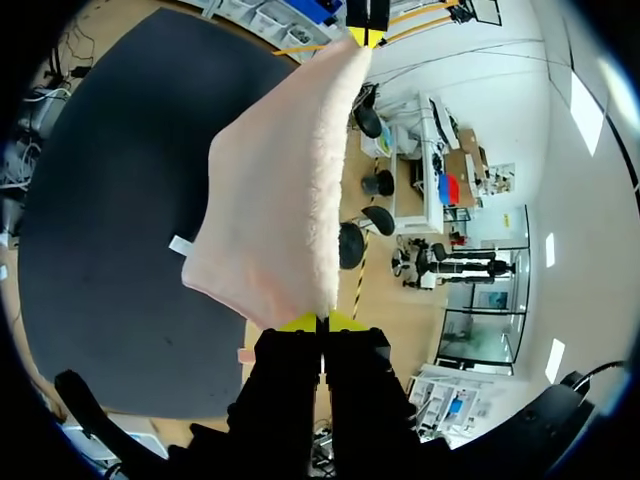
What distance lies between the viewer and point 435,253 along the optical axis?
2.25 metres

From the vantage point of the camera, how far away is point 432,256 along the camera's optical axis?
2644 millimetres

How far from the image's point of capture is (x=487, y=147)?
2242mm

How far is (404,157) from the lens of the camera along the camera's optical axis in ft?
8.67

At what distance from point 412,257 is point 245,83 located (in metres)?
2.75

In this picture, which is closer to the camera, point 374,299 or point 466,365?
point 374,299

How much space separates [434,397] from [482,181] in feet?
11.73

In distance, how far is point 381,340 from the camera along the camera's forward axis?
0.261 feet

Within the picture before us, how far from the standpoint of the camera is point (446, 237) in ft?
13.33

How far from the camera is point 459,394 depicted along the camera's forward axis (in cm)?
213.2

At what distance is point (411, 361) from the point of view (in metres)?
2.81

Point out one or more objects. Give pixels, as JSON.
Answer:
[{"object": "towel", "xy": [275, 200]}]

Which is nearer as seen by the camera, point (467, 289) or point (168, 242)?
point (168, 242)

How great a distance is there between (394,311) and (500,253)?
129.48 inches

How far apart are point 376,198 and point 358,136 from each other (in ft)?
2.31

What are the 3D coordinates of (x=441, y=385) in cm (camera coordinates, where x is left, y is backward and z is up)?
(-192.7, -243.4, -244.8)

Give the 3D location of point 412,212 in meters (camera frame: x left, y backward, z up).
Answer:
(-1.249, -2.811, 0.352)

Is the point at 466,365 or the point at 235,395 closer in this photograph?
the point at 235,395
